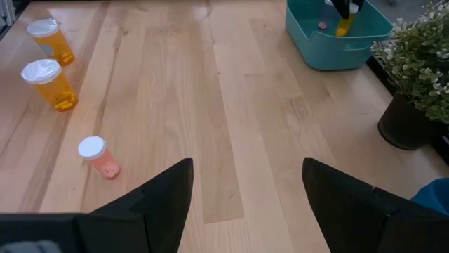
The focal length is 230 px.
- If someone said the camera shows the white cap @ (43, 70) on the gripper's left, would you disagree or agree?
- Agree.
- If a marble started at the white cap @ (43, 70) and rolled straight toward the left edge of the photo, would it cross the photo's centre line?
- No.
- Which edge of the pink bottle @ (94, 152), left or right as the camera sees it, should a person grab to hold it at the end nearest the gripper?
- Right.
